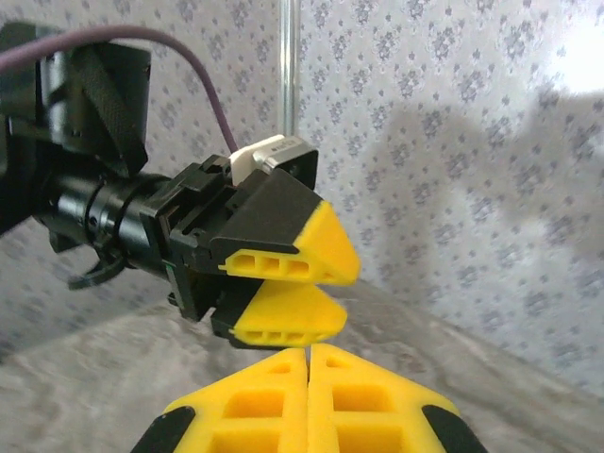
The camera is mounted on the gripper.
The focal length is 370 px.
Prompt: Is point <194, 308> farther from the camera than point <571, 386>?
Response: Nope.

Prompt: Is point <317, 57> farther from the camera than point <528, 167>?
Response: Yep.

Prompt: From where this photo was taken, how far away is point <455, 157>? A rough figure will do.
Response: 642 mm.

Prompt: what is distance of point <457, 40> to the camera
A rough figure will do.
Response: 596 mm.

Prompt: Looking at this photo, what's the depth of point <182, 331>? A rough figure will do.
Response: 662 mm.

